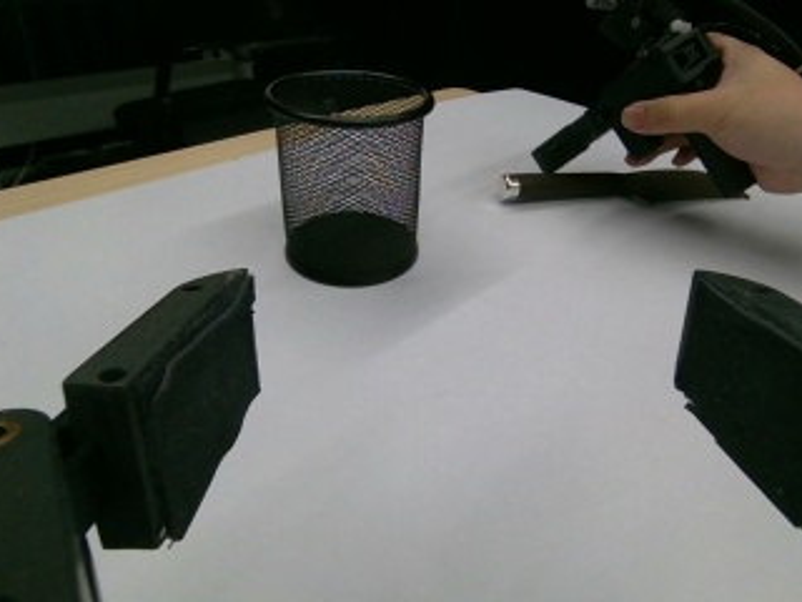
Operator: Before I do anything, I need to know how wide the cup is. Answer in a sentence.
Robot: For the cup, the width is 7.4 centimetres.
Operator: What's the depth of the cup in this frame? Answer in a sentence.
Robot: The image puts the cup at a depth of 28.8 centimetres.
Operator: How long is the cup please? Answer in a sentence.
Robot: At full length, the cup measures close to 12.7 centimetres.
